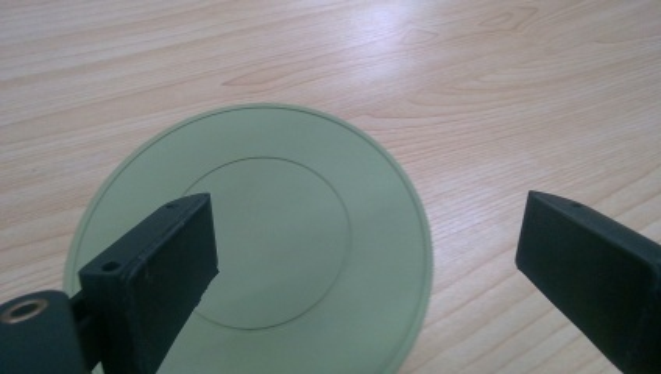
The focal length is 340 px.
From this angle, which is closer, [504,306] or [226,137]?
[504,306]

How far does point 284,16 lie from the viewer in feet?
0.800

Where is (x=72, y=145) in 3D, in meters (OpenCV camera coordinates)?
(-0.137, -0.022, 0.178)

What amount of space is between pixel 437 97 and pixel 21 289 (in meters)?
0.233

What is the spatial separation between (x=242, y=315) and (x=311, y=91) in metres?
0.135

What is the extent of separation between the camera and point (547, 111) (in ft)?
0.703

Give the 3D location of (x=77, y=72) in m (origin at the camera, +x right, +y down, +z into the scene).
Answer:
(-0.154, -0.070, 0.204)

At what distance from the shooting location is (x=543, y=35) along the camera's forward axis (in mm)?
255

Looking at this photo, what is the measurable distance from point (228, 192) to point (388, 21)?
0.178 m

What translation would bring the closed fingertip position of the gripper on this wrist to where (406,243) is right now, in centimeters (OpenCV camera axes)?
(2.5, 1.8, 4.2)

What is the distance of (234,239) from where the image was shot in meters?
0.152

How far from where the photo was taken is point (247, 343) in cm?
13.1

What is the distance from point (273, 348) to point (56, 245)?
0.110m

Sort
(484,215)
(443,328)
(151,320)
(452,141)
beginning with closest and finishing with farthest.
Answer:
(151,320), (443,328), (484,215), (452,141)

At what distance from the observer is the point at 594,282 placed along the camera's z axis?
7.3cm

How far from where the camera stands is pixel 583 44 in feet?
0.828

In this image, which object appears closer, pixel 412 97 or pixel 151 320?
pixel 151 320

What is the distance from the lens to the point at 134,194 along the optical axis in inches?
6.50

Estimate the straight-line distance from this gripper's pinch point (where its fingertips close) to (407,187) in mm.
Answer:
64

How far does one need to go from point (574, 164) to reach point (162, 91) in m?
0.245

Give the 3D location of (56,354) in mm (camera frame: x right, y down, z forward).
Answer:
(-41, 25, 50)

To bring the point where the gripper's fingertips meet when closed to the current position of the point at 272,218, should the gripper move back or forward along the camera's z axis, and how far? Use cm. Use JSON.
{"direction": "forward", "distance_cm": 4.4}

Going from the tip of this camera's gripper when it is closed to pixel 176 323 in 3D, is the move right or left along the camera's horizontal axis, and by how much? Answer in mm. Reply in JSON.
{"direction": "left", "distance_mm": 44}

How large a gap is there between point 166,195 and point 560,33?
0.980 feet

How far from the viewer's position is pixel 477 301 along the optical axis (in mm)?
151

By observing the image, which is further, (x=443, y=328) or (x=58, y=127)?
(x=58, y=127)

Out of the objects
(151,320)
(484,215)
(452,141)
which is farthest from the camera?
(452,141)
